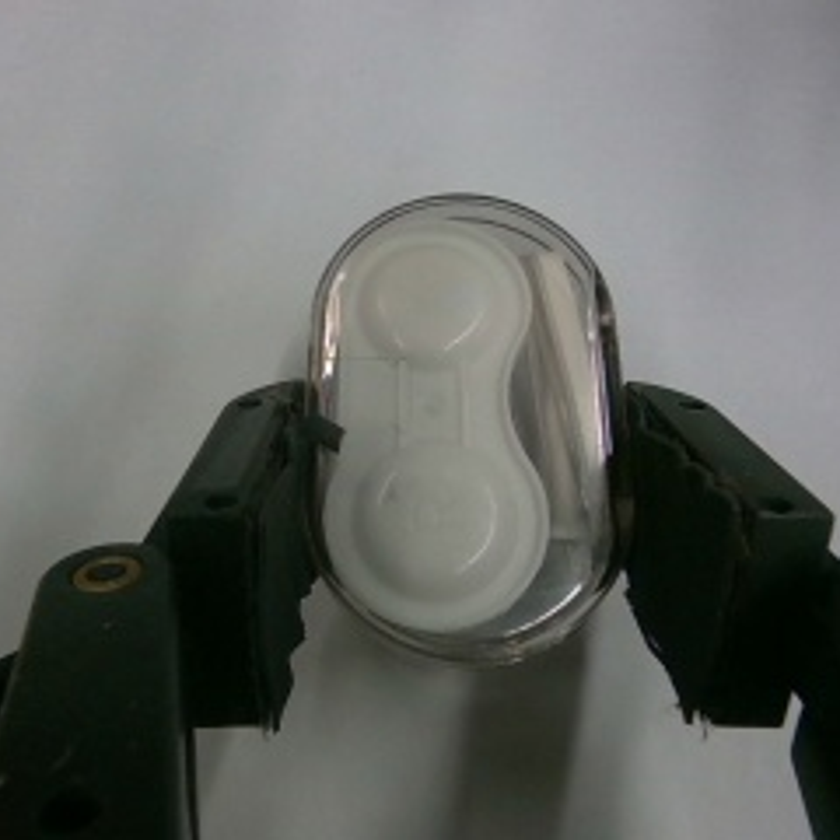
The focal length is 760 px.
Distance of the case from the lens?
Estimated at 8.2 centimeters.
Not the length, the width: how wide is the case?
I'd estimate 3.1 centimeters.
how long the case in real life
5.5 centimeters.
